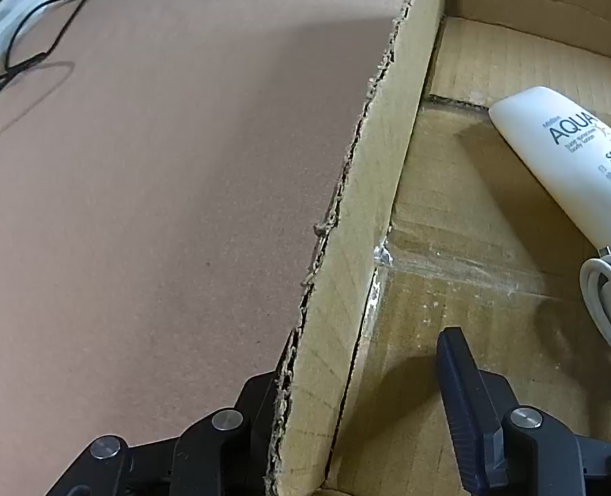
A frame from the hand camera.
**Question:** how far is it point (174,131) to point (48,163)
Answer in centimetres. Number only.
**Answer:** 8.1

**Question:** farther from camera: point (166,111) or point (51,285)?
**Answer:** point (166,111)

**Question:** Estimate depth: point (166,171). Answer in centimetres. Number only.
**Answer:** 18.0

**Question:** What depth would a depth sensor at the camera report for point (48,163), in centimetres? Number only.
**Answer:** 19.7

**Question:** If you stretched a string from point (166,171) straight to point (166,111), how long would it be, in centimetres? Number only.
**Answer:** 4.0

